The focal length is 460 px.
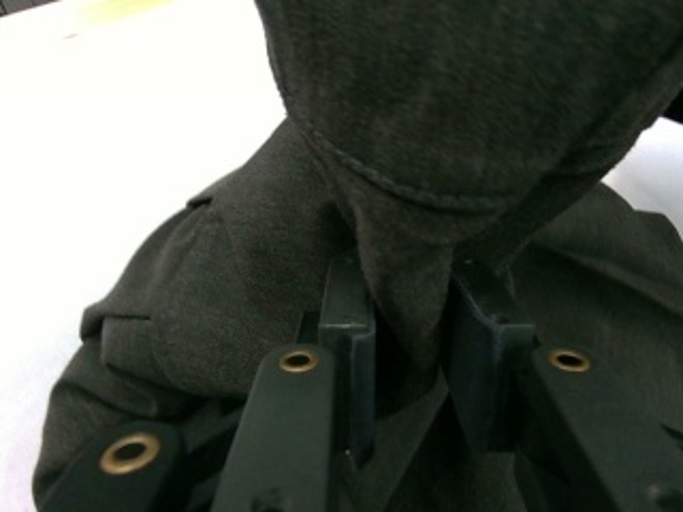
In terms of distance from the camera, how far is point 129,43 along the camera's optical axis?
0.388 meters

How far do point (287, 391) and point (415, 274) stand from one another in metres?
0.032

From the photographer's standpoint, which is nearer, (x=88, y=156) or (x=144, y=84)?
(x=88, y=156)

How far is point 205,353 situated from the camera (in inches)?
4.84

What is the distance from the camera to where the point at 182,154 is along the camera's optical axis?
309mm

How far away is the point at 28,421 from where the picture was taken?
0.195m

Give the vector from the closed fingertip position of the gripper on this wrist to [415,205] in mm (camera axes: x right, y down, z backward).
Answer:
(-5, -15, 43)

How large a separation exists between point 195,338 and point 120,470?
73 mm

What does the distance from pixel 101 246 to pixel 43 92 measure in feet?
0.506

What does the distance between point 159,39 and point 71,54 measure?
6.8 centimetres

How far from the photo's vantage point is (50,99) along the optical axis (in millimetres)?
328

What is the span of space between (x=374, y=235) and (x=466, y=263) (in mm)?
32

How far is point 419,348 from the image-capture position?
0.301ft

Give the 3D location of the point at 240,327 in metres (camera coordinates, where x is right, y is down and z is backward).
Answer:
(-0.026, 0.019, -0.122)

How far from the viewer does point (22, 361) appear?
0.210 m

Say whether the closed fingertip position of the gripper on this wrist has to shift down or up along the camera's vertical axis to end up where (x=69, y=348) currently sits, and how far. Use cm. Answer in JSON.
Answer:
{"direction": "down", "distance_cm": 3.5}

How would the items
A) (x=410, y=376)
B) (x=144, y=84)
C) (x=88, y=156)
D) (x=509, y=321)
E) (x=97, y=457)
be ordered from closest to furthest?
(x=97, y=457)
(x=509, y=321)
(x=410, y=376)
(x=88, y=156)
(x=144, y=84)

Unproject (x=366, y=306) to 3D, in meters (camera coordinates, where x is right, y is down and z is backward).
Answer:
(0.005, 0.009, -0.083)

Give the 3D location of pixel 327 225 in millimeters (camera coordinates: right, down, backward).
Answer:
(-3, -7, -103)

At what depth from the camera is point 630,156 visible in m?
0.374

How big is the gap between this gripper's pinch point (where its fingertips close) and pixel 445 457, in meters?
0.083

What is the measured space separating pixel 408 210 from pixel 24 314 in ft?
0.734

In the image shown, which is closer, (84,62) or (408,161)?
(408,161)

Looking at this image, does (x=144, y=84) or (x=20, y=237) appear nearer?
(x=20, y=237)

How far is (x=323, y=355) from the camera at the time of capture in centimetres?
6.9

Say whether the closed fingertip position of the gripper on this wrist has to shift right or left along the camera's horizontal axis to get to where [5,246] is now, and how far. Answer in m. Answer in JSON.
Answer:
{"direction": "left", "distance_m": 0.189}

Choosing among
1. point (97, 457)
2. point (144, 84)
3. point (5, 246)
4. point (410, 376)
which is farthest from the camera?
point (144, 84)
